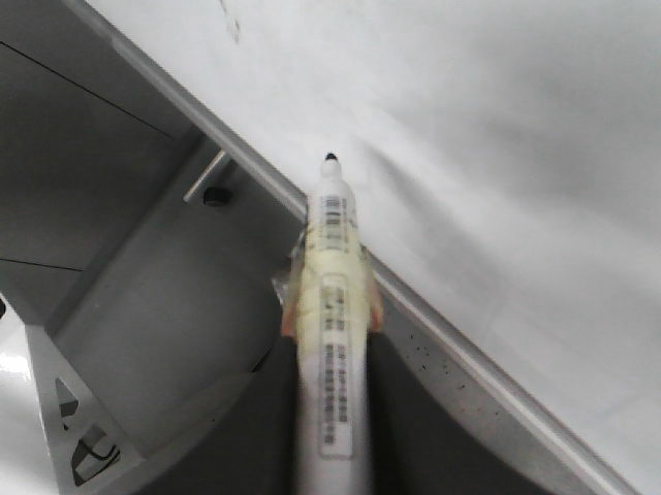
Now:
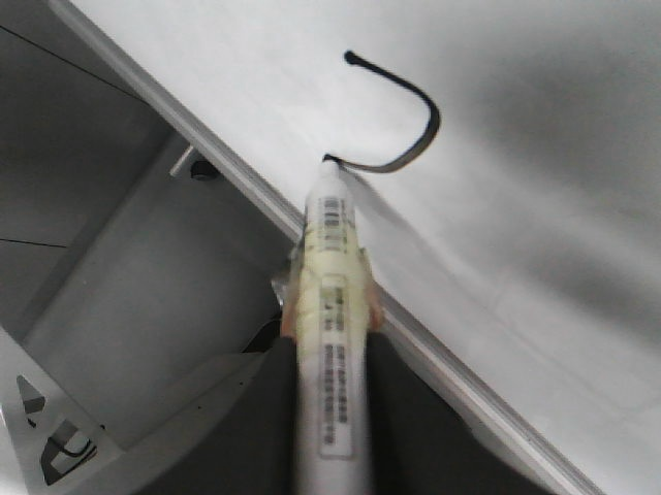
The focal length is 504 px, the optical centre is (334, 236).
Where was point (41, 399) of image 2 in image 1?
[75, 403]
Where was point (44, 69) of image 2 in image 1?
[71, 101]
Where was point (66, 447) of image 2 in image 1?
[94, 450]
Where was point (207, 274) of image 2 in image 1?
[217, 297]
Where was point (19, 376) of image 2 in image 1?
[57, 379]
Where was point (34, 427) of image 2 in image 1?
[67, 430]
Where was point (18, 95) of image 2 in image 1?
[44, 125]
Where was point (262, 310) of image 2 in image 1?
[269, 333]
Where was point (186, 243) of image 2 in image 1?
[197, 267]
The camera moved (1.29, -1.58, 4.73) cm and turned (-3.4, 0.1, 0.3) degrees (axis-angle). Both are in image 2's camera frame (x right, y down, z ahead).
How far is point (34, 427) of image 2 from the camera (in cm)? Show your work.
Match in image 1: (67, 430)
Lens distortion: small
Without the rotation = (67, 430) rotated by (3.4, -0.1, -0.3) degrees = (72, 398)
Parallax in x = 72 - 34 = 38 px
Pixels from centre = 72 - 334 = -262 px
Depth = (focal length * move right - pixels from centre * move ahead) / parallax = (504 * 1.29 - (-262) * 4.73) / 38 = (650.16 - (-1239.26)) / 38 = 1889.42 / 38 = 49.7 cm
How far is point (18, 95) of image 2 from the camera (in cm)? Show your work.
Match in image 1: (44, 125)
Lens distortion: small
Without the rotation = (44, 125) rotated by (3.4, -0.1, -0.3) degrees = (38, 95)
Parallax in x = 38 - 18 = 20 px
Pixels from centre = 38 - 334 = -296 px
Depth = (focal length * move right - pixels from centre * move ahead) / parallax = (504 * 1.29 - (-296) * 4.73) / 20 = (650.16 - (-1400.08)) / 20 = 2050.24 / 20 = 102.5 cm
